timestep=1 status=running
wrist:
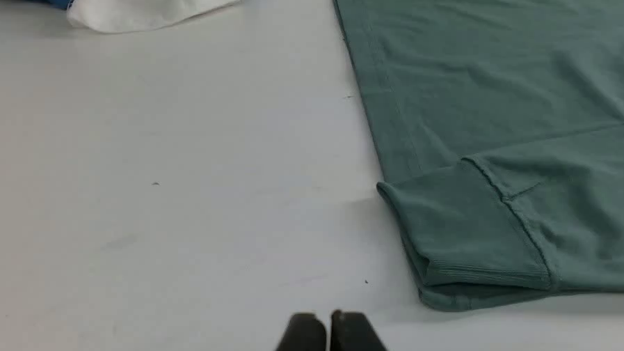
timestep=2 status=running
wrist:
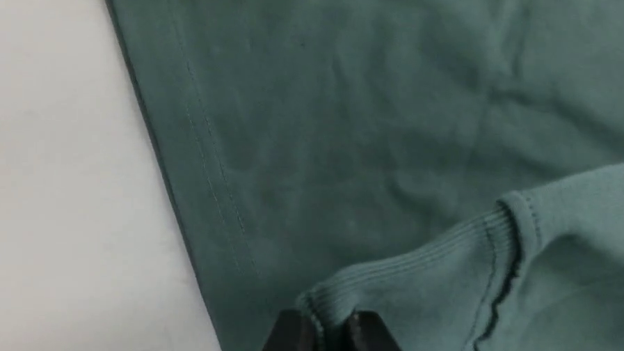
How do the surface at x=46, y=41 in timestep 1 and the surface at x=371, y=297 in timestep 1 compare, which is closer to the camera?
Of the two, the surface at x=46, y=41 in timestep 1 and the surface at x=371, y=297 in timestep 1, the one nearest the camera is the surface at x=371, y=297 in timestep 1.
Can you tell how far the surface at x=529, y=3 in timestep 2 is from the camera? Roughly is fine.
From where the picture was taken, the surface at x=529, y=3 in timestep 2 is about 25 cm away.
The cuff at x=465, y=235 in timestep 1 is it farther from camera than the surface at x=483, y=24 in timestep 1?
Nope
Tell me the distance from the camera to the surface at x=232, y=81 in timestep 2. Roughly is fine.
The estimated depth of the surface at x=232, y=81 in timestep 2 from the camera is 25 cm.
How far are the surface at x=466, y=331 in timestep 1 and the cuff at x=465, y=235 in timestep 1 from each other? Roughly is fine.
Measured point to point, the surface at x=466, y=331 in timestep 1 and the cuff at x=465, y=235 in timestep 1 are 5 cm apart.
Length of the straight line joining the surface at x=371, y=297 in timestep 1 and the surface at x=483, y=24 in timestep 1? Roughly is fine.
As the crow flies, the surface at x=371, y=297 in timestep 1 to the surface at x=483, y=24 in timestep 1 is 28 cm.
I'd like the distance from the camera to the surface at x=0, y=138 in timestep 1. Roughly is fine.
The camera is separated from the surface at x=0, y=138 in timestep 1 by 40 cm.
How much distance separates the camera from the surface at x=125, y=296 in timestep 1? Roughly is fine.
Relative to the camera, the surface at x=125, y=296 in timestep 1 sits at a depth of 29 cm.
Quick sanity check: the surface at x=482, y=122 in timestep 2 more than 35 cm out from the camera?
Nope
